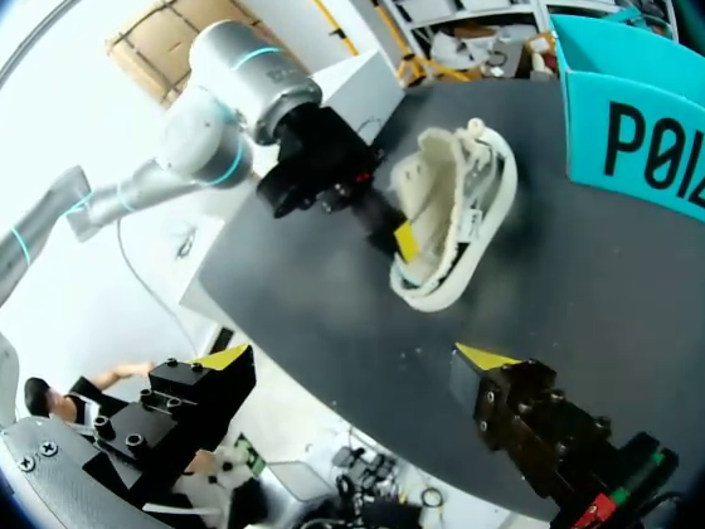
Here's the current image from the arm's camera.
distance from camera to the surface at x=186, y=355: 149 centimetres
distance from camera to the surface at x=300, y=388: 120 centimetres
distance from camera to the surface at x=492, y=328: 24 centimetres
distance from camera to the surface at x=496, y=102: 38 centimetres
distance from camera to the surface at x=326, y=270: 40 centimetres
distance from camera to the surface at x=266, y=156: 60 centimetres
